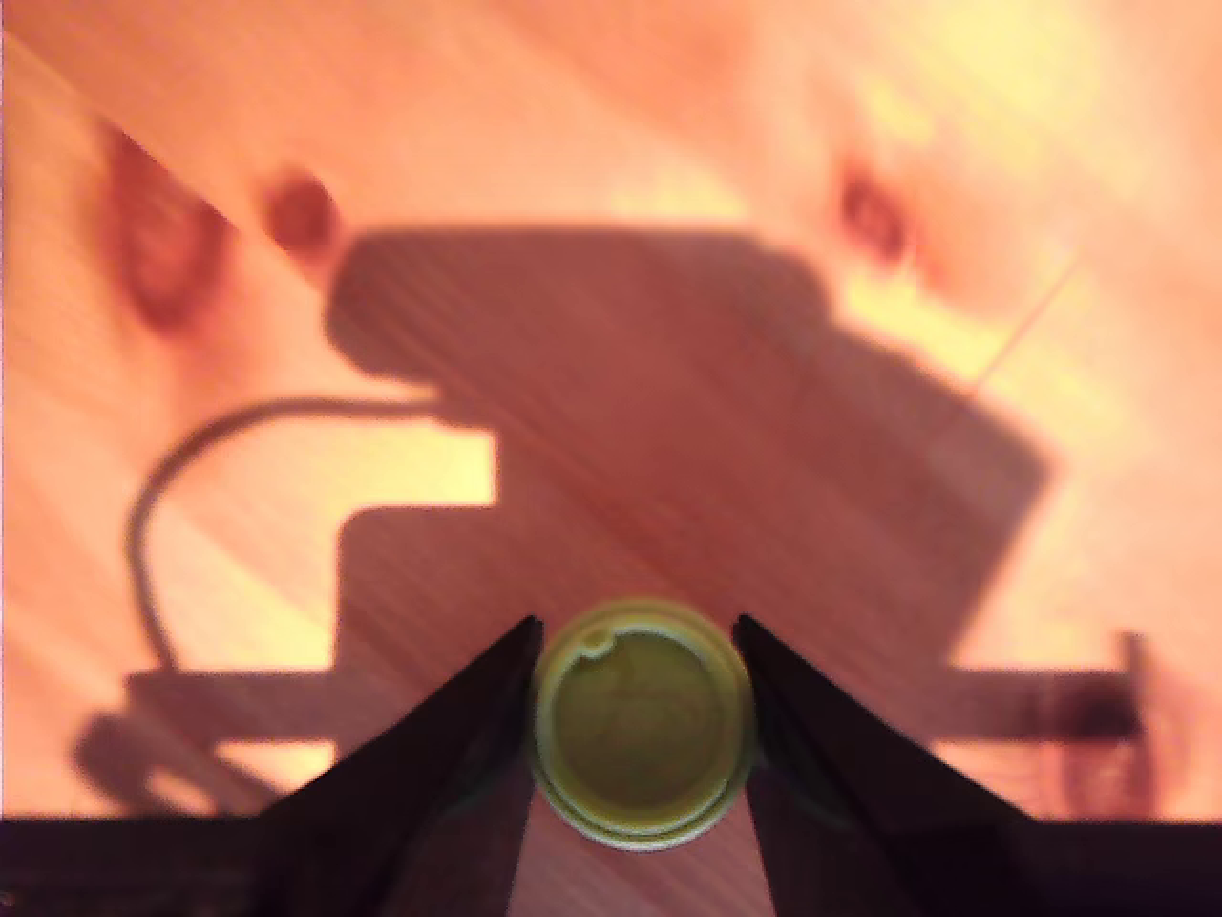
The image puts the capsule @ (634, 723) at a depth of 11.3 cm.
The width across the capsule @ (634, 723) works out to 2.9 cm.
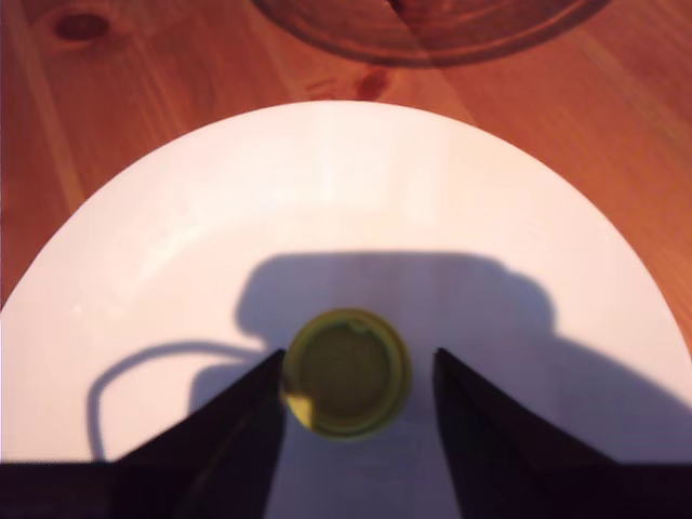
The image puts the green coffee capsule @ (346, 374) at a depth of 11.6 cm.
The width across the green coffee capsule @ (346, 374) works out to 3.0 cm.
